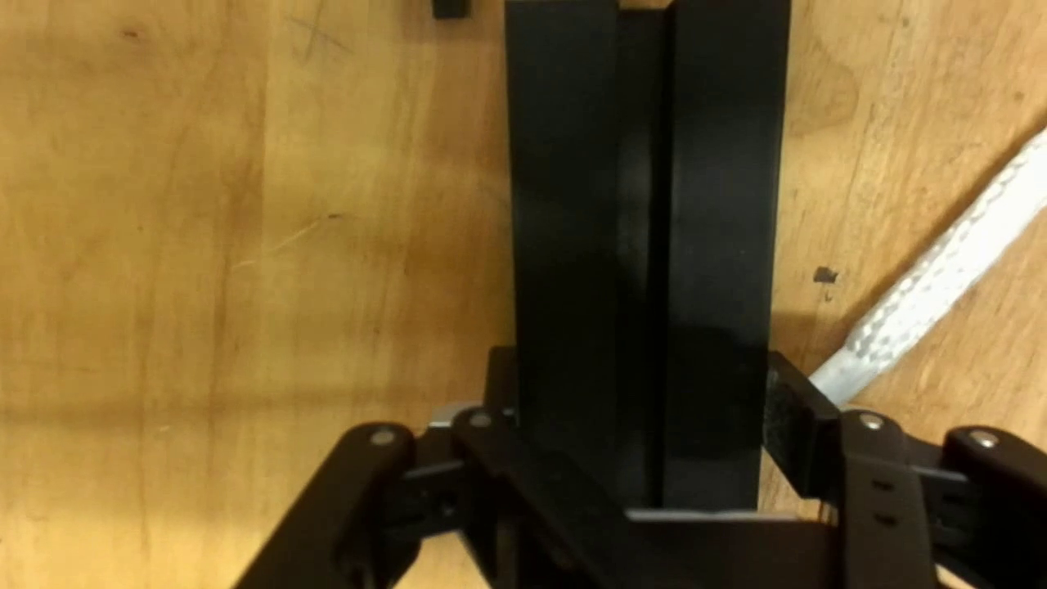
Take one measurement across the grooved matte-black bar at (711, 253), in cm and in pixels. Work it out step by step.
True span ≈ 2.4 cm
Edge pixels: (669, 253), (772, 254)
Span in the image = √((772 − 669)² + (254 − 253)²) = 103 px
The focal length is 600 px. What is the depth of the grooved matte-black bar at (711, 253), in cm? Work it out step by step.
Depth = focal length × true span ÷ span in the image = 600 × 2.4 ÷ 103 = 14.0 cm
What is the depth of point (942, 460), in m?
0.117
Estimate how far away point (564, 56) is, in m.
0.131
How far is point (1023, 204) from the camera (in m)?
0.155
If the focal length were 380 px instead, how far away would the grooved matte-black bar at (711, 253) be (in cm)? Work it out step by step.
Depth = focal length × true span ÷ span in the image = 380 × 2.4 ÷ 103 = 8.9 cm
